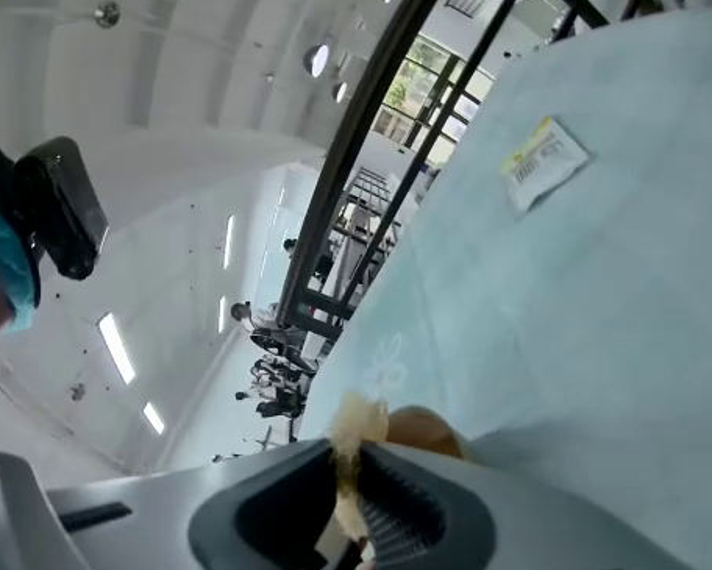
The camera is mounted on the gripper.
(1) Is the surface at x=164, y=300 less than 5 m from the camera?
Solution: yes
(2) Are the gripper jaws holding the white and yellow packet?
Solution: No, it's lying on the surface.
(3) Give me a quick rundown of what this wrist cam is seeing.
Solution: A dark-jawed gripper at the bottom of the frame is at a pale blue-green covered surface, with something tan and fuzzy between its jaws and a rounded brownish-orange object just behind. A small white and yellow packet lies further off on the surface. The view is tilted, with people, ceiling lights and windows of a large white room in the background.
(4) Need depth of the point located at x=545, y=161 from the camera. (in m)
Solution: 0.19 m
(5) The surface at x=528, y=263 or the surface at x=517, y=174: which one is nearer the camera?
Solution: the surface at x=528, y=263
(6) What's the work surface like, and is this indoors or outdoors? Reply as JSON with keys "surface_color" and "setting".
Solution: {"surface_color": "pale blue-green", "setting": "indoors"}
